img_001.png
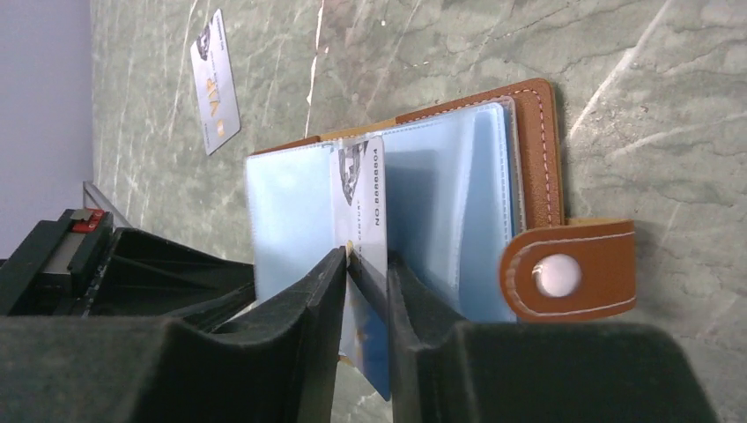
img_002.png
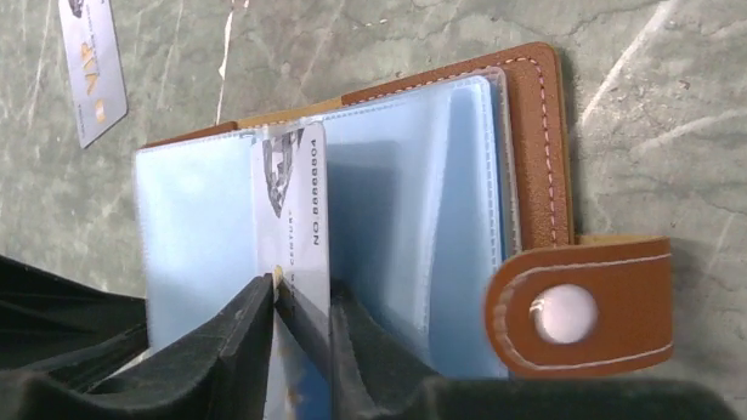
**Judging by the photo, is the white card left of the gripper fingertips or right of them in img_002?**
left

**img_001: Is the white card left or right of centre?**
left

